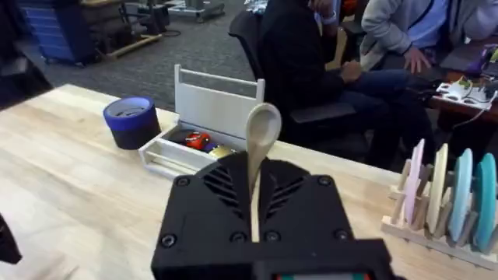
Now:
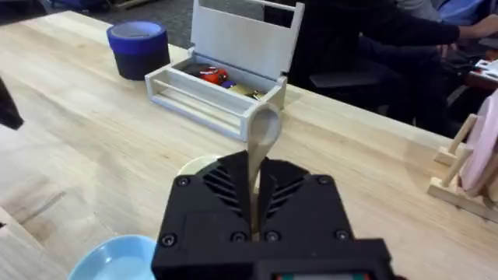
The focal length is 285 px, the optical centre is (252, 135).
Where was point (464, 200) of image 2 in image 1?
[410, 233]
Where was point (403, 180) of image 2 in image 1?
[362, 220]
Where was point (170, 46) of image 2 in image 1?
[159, 112]
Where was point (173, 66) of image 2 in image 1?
[162, 136]
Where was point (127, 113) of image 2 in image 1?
[125, 184]
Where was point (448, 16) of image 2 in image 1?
[417, 39]
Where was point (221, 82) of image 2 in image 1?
[204, 146]
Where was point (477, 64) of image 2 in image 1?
[438, 89]
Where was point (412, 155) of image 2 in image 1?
[370, 196]
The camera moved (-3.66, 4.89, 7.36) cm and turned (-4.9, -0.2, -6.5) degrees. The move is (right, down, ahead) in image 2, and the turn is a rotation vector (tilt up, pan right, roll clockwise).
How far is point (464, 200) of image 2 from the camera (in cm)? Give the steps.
Match in image 1: (410, 233)
Lens distortion: small
Corrected for the turn = (410, 233) rotated by (4.9, 0.2, 6.5) degrees = (396, 223)
Parallax in x = 396 − 464 = -68 px
Pixels from centre = 396 − 252 = 144 px
Depth = (focal length × move right − pixels from centre × move ahead) ÷ parallax = (285 × (-3.66) − 144 × 7.36) ÷ (-68) = (-1043.1 − 1059.84) ÷ (-68) = -2102.94 ÷ (-68) = 30.9 cm
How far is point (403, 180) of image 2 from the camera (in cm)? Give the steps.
Match in image 1: (362, 220)
Lens distortion: small
Corrected for the turn = (362, 220) rotated by (4.9, 0.2, 6.5) degrees = (352, 206)
Parallax in x = 352 − 403 = -51 px
Pixels from centre = 352 − 252 = 100 px
Depth = (focal length × move right − pixels from centre × move ahead) ÷ parallax = (285 × (-3.66) − 100 × 7.36) ÷ (-51) = (-1043.1 − 736) ÷ (-51) = -1779.1 ÷ (-51) = 34.9 cm
